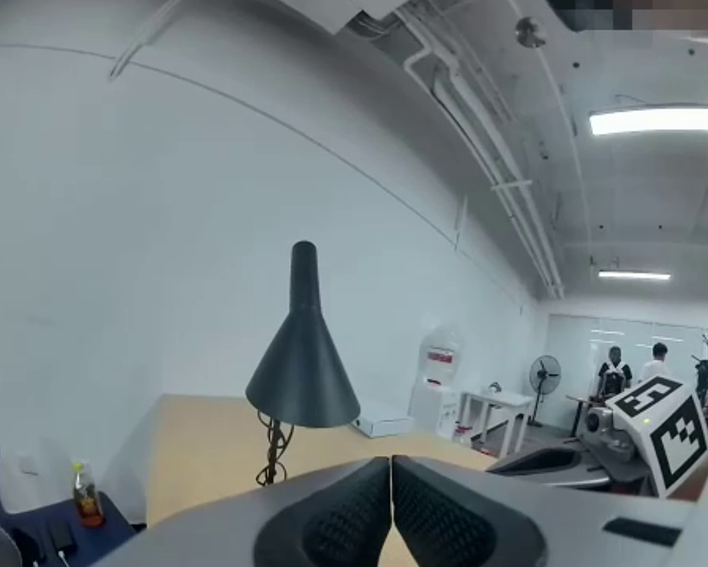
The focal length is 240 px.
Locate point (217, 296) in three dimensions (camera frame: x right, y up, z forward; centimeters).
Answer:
(-59.5, -3.8, 98.9)

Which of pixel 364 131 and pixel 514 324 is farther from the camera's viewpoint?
pixel 514 324

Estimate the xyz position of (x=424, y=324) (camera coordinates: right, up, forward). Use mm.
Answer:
(562, -321, 1831)

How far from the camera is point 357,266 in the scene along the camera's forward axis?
1458 millimetres

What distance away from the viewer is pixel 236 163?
3.493 ft

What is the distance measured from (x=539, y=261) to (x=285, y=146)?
348.9 centimetres

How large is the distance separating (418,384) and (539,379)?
3.705 metres

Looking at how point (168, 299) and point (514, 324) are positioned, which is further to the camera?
point (514, 324)

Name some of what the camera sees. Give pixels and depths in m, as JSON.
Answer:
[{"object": "cone", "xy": [301, 376], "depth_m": 0.259}]

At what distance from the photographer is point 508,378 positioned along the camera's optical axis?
10.348ft

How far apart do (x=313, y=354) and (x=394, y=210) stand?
155.1cm

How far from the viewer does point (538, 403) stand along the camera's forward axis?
3.517m

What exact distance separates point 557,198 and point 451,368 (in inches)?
134.80

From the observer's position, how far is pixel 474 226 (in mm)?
2434

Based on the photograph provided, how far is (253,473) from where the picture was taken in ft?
1.461

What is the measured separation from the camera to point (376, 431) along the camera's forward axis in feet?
2.535

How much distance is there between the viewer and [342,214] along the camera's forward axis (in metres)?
1.408

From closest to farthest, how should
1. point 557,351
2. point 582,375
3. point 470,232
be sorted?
point 470,232
point 582,375
point 557,351
